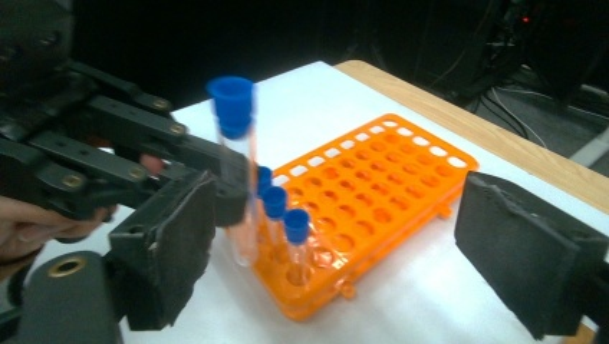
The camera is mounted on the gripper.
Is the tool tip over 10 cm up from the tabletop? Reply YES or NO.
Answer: YES.
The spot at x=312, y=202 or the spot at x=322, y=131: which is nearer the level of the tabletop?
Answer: The spot at x=322, y=131.
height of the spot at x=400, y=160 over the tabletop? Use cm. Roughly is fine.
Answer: 5 cm.
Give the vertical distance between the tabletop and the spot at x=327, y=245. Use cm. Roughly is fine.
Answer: 5 cm.
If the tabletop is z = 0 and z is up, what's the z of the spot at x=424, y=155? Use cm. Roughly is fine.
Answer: 5 cm.
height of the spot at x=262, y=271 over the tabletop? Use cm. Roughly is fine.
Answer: 5 cm.
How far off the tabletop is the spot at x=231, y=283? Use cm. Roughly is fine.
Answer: 0 cm.
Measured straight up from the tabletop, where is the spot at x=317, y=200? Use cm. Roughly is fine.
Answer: 5 cm.
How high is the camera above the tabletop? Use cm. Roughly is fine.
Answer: 26 cm.
